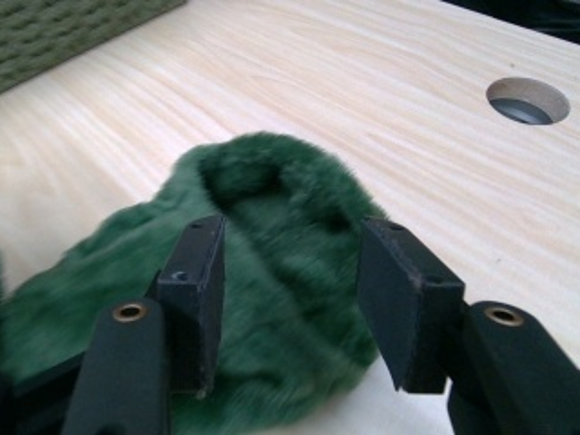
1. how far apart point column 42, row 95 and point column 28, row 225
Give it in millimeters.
125 mm
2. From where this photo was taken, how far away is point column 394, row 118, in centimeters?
26.3 cm
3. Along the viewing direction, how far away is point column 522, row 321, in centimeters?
6.8 cm
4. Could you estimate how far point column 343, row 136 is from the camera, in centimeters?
25.4 cm
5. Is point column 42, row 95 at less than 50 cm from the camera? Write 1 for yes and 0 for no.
1
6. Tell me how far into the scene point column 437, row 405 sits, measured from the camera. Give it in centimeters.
16.5 cm
